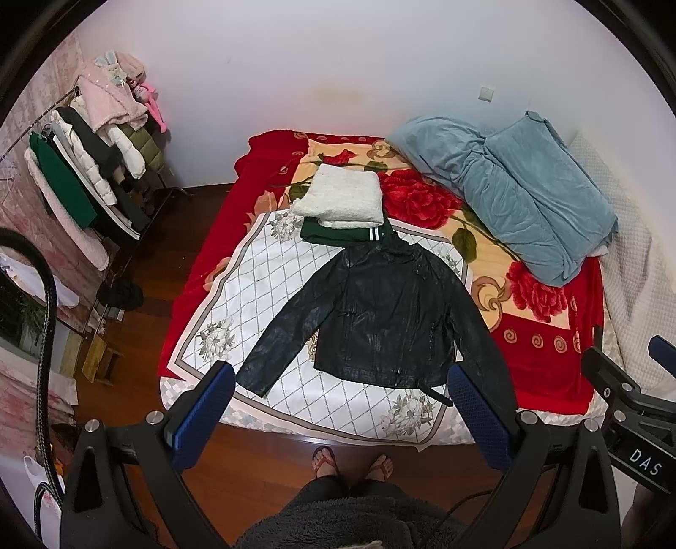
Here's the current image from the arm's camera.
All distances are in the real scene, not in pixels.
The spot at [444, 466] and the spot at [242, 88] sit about 218.3 cm from each other.
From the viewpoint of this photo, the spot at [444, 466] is 88.2 cm away.
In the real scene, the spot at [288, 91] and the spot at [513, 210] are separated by 128.1 cm, point to point.
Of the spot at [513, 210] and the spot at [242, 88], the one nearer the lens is the spot at [513, 210].
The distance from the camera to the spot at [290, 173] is 116.6 cm.
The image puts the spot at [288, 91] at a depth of 112.0 cm.
